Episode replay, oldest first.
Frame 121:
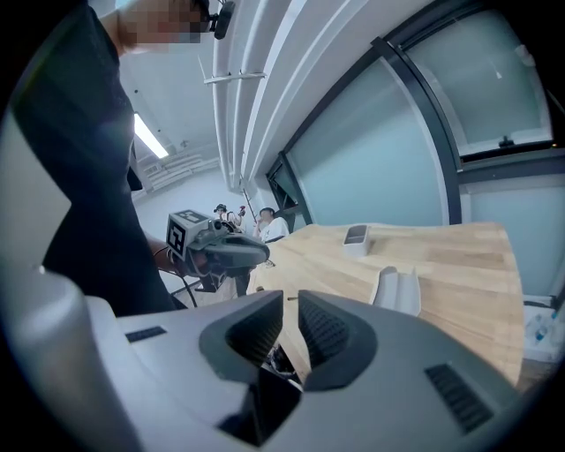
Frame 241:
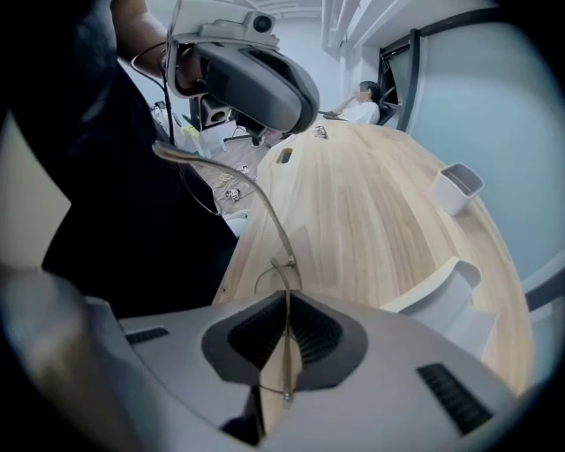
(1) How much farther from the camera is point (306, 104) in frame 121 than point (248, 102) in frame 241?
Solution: 0.87 m
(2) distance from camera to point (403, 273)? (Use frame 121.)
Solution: 0.30 m
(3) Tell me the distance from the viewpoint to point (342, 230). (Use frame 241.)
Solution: 0.18 m
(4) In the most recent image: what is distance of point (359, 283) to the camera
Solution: 0.13 m
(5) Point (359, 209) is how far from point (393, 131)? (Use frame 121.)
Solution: 0.73 m
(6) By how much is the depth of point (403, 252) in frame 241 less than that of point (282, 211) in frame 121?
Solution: 1.81 m
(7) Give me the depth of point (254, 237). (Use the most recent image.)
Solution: 0.18 m
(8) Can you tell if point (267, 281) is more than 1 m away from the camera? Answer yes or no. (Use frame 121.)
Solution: no
